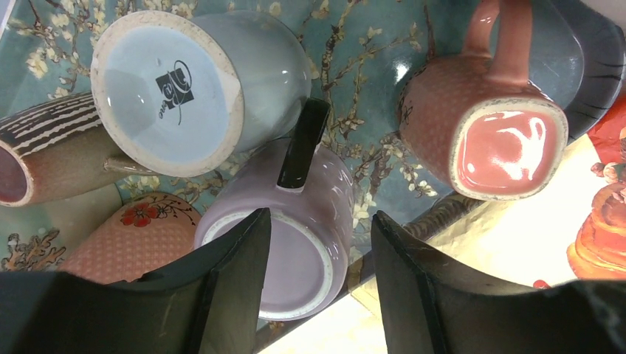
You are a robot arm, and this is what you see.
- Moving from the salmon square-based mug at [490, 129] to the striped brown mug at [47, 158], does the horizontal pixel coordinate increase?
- No.
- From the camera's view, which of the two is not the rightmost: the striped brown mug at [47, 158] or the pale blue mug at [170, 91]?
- The striped brown mug.
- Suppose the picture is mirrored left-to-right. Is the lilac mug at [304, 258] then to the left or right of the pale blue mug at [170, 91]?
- Left.
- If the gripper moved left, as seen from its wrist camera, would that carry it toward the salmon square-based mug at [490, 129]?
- No.
